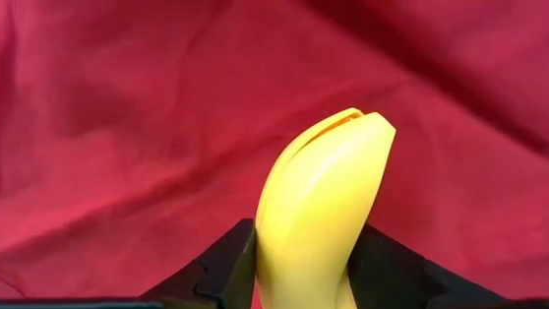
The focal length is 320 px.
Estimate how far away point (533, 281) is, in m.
0.160
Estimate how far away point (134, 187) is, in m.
0.133
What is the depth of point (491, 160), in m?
0.129
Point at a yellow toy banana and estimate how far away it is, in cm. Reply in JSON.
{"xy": [321, 186], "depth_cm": 8.4}
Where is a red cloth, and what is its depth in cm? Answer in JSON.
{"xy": [140, 101], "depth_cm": 11.8}
